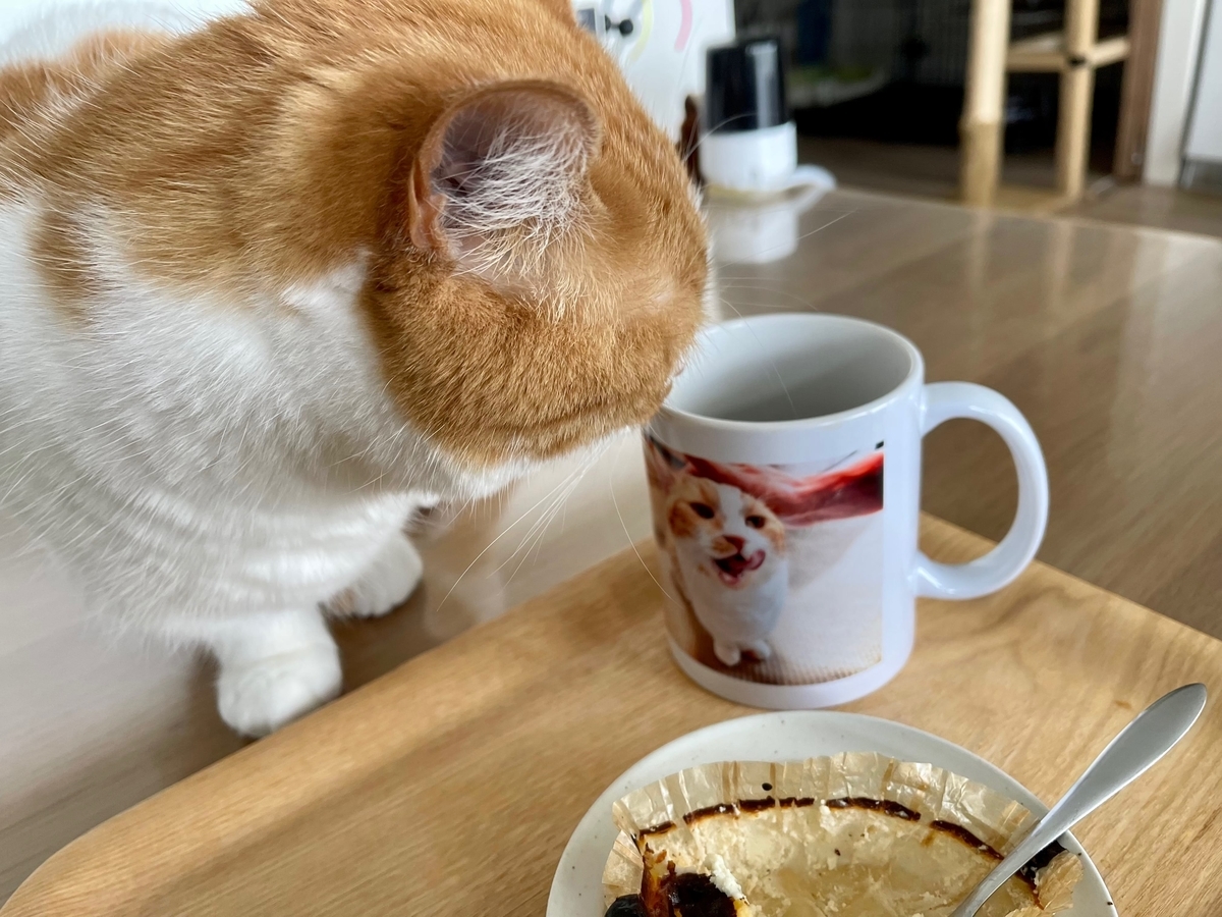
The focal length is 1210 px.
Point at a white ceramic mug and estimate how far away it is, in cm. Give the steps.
Position in the image: (811, 505)
Opposite edges: (766, 703), (857, 322)
Apparent size = √((857 − 766)² + (703 − 322)²) = 392 px
Physical size ≈ 11.5 cm
Distance = focal length × physical size / apparent size = 1210 × 11.5 / 392 = 35.5 cm
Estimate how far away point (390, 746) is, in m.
0.368
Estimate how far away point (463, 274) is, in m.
0.301
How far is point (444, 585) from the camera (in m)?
0.476
